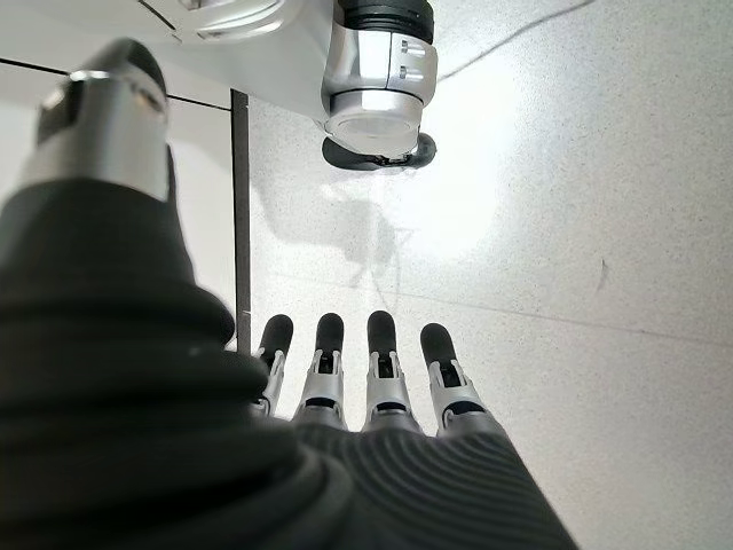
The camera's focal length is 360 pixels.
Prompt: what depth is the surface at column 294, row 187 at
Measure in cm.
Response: Looks like 67.0 cm.

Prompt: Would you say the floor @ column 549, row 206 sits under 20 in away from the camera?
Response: nope

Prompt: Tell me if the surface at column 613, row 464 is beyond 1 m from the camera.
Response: nope

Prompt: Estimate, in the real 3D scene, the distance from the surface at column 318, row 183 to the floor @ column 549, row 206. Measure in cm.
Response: Around 38.8 cm.

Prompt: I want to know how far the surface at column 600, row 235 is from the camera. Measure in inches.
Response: 23.6 in.

